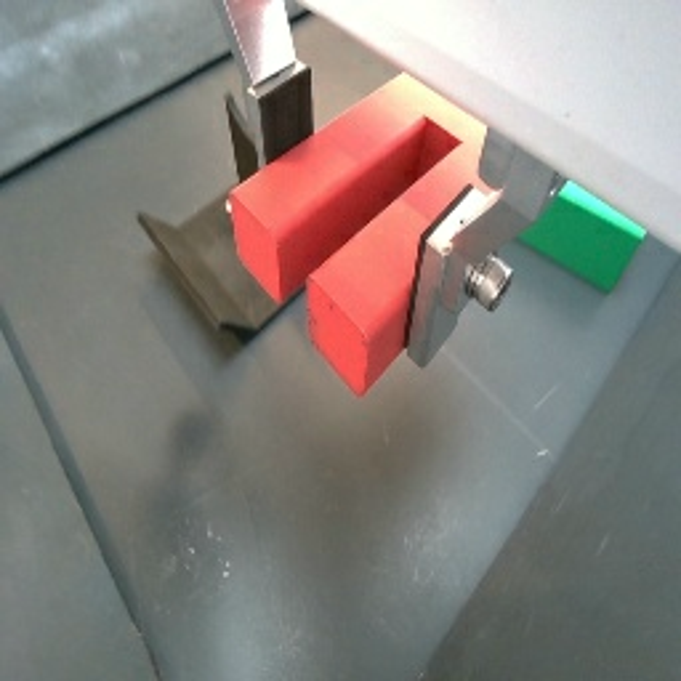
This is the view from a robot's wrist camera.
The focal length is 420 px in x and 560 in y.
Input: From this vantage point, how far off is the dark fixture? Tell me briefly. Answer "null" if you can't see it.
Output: The dark fixture sits about 35.9 cm away.
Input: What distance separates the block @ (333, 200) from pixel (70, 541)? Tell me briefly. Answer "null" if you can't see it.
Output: I'd say 22.5 cm.
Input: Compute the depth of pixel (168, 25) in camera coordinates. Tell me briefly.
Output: It's about 48.2 cm away.
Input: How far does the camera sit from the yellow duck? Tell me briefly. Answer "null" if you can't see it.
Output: null
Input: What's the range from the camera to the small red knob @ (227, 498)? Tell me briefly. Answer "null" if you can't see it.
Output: null
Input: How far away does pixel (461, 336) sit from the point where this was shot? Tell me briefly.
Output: Somewhere near 33.2 cm.
